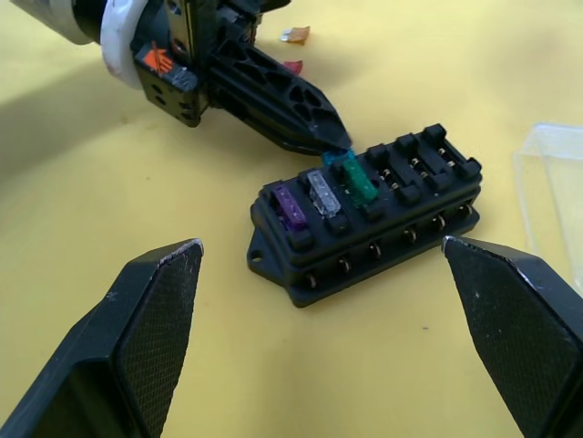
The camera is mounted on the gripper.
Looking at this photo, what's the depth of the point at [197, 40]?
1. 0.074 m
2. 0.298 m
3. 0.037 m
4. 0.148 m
4
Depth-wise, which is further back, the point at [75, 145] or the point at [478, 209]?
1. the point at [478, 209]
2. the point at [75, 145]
2
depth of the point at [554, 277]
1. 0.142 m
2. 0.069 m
2
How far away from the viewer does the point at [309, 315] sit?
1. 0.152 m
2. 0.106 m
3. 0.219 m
1
